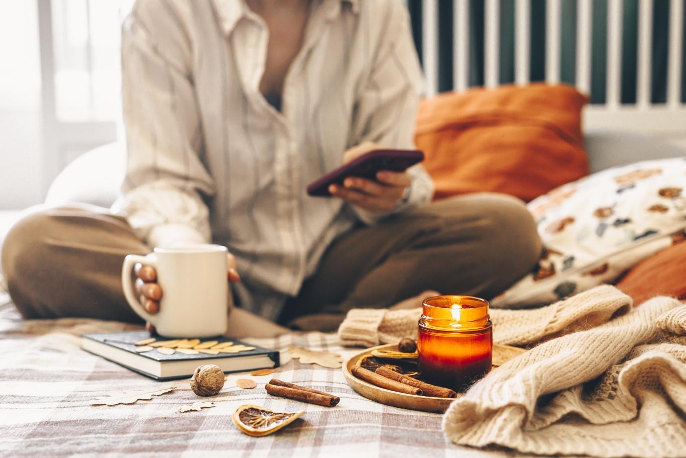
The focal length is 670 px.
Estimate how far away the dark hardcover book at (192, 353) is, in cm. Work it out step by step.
Edge pixels: (84, 349), (279, 364)
Physical size ≈ 21.6 cm
Apparent size = √((279 − 84)² + (364 − 349)²) = 196 px
Depth = focal length × physical size ÷ apparent size = 670 × 21.6 ÷ 196 = 73.8 cm
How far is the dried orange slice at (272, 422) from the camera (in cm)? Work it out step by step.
Edge pixels: (236, 408), (301, 416)
Physical size ≈ 5.6 cm
Apparent size = √((301 − 236)² + (416 − 408)²) = 65 px
Depth = focal length × physical size ÷ apparent size = 670 × 5.6 ÷ 65 = 57.7 cm
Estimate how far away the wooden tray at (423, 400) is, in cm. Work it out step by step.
Edge pixels: (351, 356), (519, 355)
Physical size ≈ 15.3 cm
Apparent size = √((519 − 351)² + (356 − 355)²) = 168 px
Depth = focal length × physical size ÷ apparent size = 670 × 15.3 ÷ 168 = 61.0 cm
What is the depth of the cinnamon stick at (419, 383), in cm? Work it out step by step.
Edge pixels: (375, 370), (454, 398)
Physical size ≈ 7.7 cm
Apparent size = √((454 − 375)² + (398 − 370)²) = 84 px
Depth = focal length × physical size ÷ apparent size = 670 × 7.7 ÷ 84 = 61.4 cm
